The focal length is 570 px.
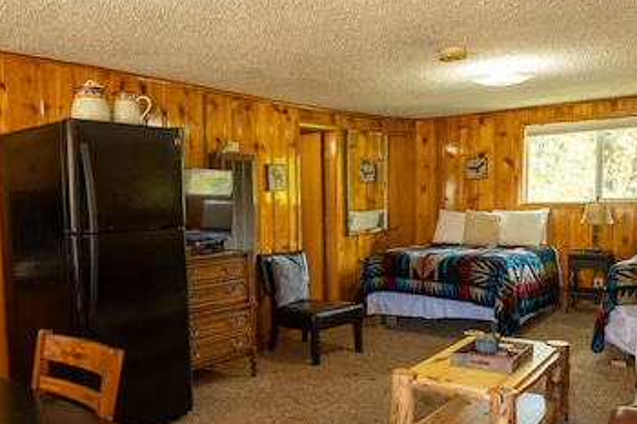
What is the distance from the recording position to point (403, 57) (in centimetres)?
391

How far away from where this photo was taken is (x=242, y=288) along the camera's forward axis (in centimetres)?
403

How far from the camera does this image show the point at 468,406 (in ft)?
10.6

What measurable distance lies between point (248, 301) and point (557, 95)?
372 cm

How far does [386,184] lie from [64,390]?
5.55 meters

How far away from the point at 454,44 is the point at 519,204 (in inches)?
142

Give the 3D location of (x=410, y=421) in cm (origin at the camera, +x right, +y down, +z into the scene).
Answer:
(42, 98, 270)

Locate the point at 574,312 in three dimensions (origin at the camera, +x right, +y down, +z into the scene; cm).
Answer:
(261, 106, 629)

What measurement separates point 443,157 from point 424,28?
414 centimetres

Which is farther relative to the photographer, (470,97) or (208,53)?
(470,97)

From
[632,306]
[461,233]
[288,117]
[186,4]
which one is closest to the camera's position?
[186,4]

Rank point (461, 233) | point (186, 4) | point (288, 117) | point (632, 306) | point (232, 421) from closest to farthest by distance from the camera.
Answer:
1. point (186, 4)
2. point (232, 421)
3. point (632, 306)
4. point (288, 117)
5. point (461, 233)

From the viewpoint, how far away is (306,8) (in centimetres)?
280

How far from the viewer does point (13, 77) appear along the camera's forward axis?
3.22 m

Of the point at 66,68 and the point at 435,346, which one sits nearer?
the point at 66,68

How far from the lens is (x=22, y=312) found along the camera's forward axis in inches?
116

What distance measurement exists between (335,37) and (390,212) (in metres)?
3.80

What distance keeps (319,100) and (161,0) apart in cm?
289

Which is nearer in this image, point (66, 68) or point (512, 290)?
point (66, 68)

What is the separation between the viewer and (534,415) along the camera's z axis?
3.13 meters

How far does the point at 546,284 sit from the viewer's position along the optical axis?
595 cm

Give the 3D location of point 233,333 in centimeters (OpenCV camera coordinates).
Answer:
(-60, 86, 394)

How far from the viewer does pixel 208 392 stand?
3657 millimetres
